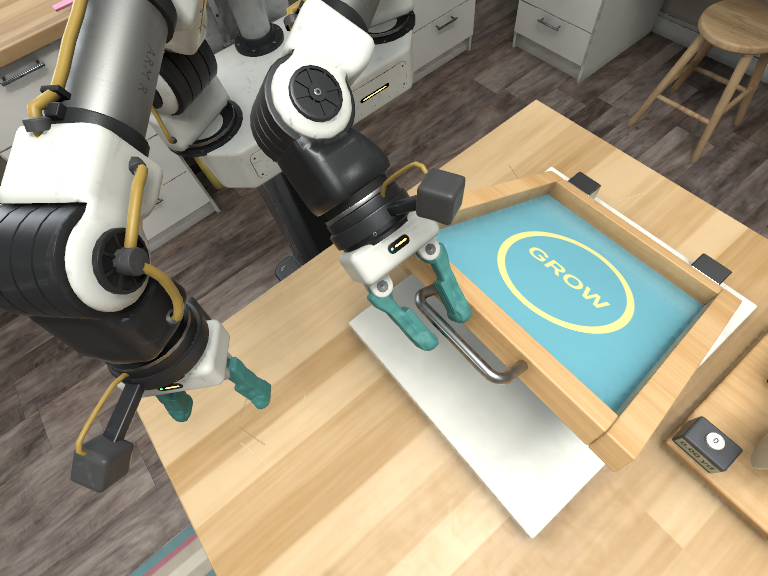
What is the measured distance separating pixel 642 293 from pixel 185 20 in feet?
1.757

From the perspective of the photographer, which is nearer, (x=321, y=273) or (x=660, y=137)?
(x=321, y=273)

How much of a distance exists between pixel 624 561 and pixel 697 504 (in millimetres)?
106

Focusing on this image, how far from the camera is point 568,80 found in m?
2.100

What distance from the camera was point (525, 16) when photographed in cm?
206.9

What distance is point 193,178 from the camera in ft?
5.664

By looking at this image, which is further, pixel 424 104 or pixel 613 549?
pixel 424 104

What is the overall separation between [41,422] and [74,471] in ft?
5.681

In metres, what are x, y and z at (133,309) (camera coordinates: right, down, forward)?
(-0.149, 0.013, 0.253)

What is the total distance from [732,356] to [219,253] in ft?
5.743

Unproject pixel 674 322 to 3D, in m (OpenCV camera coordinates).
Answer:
(0.334, 0.040, 0.488)

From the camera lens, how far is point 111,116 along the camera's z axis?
0.242m

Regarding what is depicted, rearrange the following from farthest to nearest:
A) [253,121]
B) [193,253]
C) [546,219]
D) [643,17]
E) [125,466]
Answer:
[643,17], [193,253], [546,219], [253,121], [125,466]

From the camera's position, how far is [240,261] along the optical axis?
1804 mm

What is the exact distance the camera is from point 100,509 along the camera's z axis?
55.02 inches

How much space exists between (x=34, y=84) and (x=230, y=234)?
0.817 metres

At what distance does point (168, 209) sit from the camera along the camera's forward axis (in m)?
1.749

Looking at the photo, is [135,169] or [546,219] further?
[546,219]

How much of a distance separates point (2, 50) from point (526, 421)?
1.503 meters

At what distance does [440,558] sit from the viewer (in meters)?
0.476

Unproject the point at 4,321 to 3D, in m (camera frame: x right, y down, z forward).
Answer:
(-1.600, 0.141, 1.791)

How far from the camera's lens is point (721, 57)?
2.028 metres

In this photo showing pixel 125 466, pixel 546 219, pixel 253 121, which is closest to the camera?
pixel 125 466
